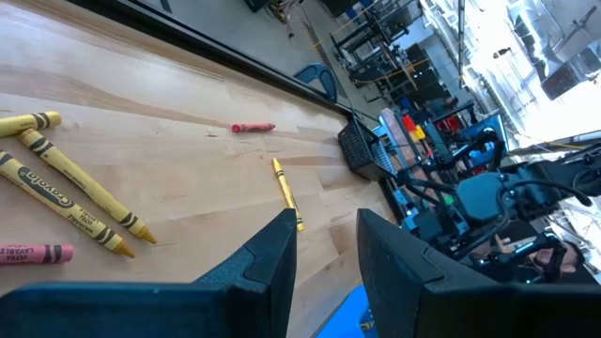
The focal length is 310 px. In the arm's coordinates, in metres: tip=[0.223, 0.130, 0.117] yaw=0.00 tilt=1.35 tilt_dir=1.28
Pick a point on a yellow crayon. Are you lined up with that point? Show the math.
Yellow crayon: pixel (34, 140)
Where the gripper would land if lowered straight down: (123, 325)
Offset right in the image ≈ -0.091 m
Offset up in the image ≈ 0.064 m
Image right, in the arm's axes = (cos(yaw), sin(yaw)) = (cos(0.00), sin(0.00)) = (1.000, 0.000)
Image up, in the arm's axes = (-sin(yaw), cos(yaw)) = (0.000, 1.000)
Move = offset right × image right + offset up × image up = -0.091 × (1.000, 0.000) + 0.064 × (0.000, 1.000) = (-0.091, 0.064) m
Target = tip + move = (0.223, 0.130) + (-0.091, 0.064) = (0.132, 0.194) m
Length of the move = √((-0.091)² + 0.064²) = 0.111 m
Lined up (within 0.02 m)? 0.111 ≥ 0.02, so no
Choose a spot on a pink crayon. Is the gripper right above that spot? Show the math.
Pink crayon: pixel (15, 253)
Where the gripper would land if lowered straight down: (123, 325)
Offset right in the image ≈ -0.063 m
Offset up in the image ≈ 0.008 m
Image right, in the arm's axes = (cos(yaw), sin(yaw)) = (cos(0.00), sin(0.00)) = (1.000, 0.000)
Image up, in the arm's axes = (-sin(yaw), cos(yaw)) = (0.000, 1.000)
Move = offset right × image right + offset up × image up = -0.063 × (1.000, 0.000) + 0.008 × (0.000, 1.000) = (-0.063, 0.008) m
Target = tip + move = (0.223, 0.130) + (-0.063, 0.008) = (0.160, 0.138) m
Length of the move = √((-0.063)² + 0.008²) = 0.064 m
Lined up (within 0.02 m)? 0.064 ≥ 0.02, so no
